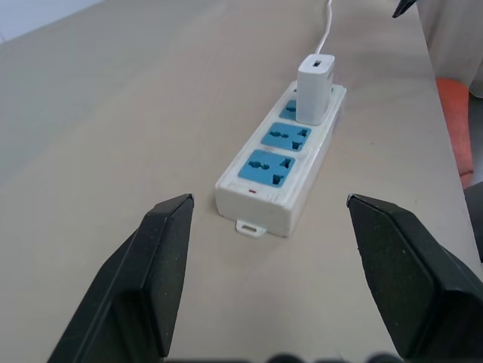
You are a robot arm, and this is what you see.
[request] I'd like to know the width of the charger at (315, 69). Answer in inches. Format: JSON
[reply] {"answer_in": 1}
